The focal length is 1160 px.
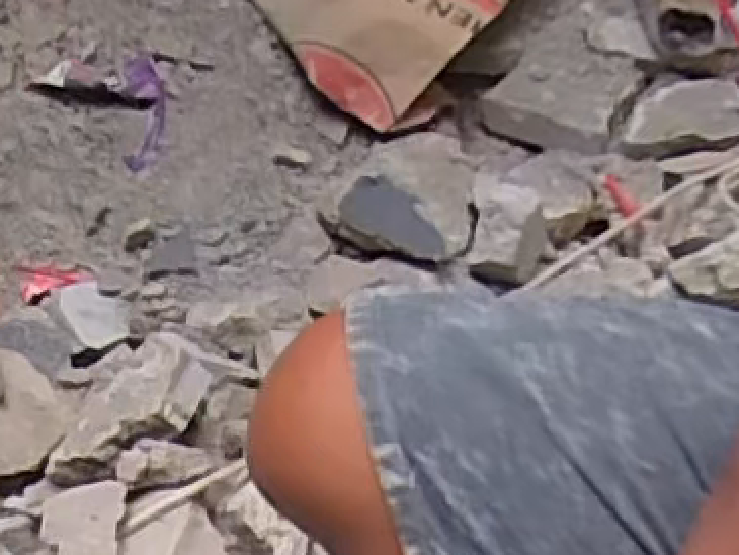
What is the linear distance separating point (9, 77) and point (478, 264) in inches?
22.53

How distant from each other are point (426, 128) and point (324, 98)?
106 mm

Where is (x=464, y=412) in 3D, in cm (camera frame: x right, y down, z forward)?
(3.8, 5.4, 46.7)

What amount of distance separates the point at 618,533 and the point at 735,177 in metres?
0.720

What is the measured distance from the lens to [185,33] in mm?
1206

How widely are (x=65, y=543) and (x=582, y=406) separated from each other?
44.0cm

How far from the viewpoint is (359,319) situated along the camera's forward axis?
50.2 cm

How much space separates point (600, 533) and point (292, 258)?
62.6 cm

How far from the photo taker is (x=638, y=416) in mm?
464

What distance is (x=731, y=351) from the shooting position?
481 mm

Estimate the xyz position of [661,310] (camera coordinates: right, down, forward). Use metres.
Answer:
(0.127, 0.015, 0.504)

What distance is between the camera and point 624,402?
0.466 m

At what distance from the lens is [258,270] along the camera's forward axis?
3.396 feet

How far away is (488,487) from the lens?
18.05 inches

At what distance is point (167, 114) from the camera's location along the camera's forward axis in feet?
3.773

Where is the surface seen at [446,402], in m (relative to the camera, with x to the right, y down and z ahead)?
(0.031, 0.051, 0.470)

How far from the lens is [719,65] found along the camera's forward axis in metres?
1.222
